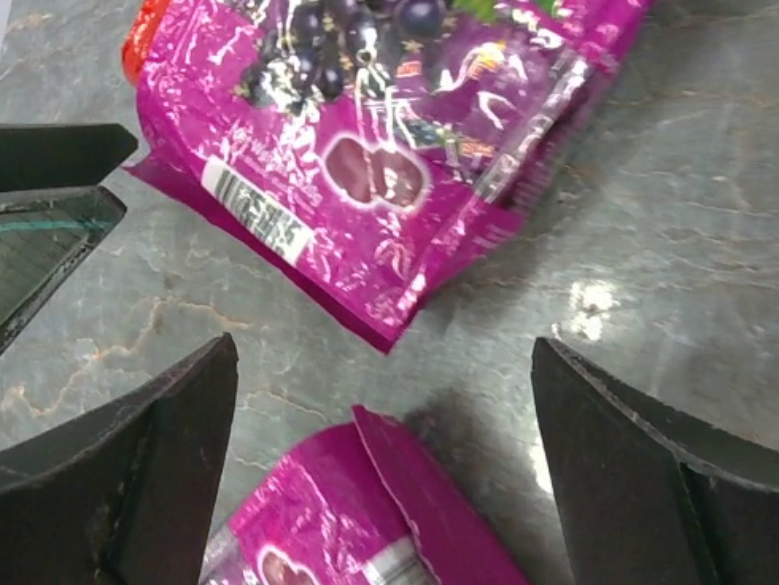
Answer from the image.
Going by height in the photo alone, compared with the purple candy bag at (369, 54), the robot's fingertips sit lower.
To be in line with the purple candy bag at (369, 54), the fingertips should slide 0.5 centimetres to the left.
